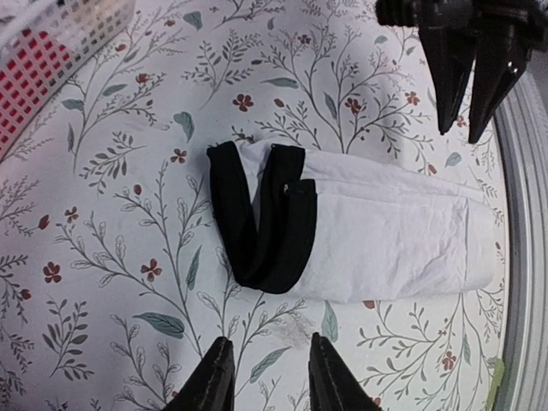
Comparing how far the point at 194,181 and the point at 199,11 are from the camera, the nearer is the point at 194,181.
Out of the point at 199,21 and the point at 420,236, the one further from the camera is the point at 199,21.
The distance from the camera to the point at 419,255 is 187 mm.
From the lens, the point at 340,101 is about 240 mm away.
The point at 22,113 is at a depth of 170 mm.
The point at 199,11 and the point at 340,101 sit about 176 mm from each other.
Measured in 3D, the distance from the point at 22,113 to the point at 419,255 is 326 mm.
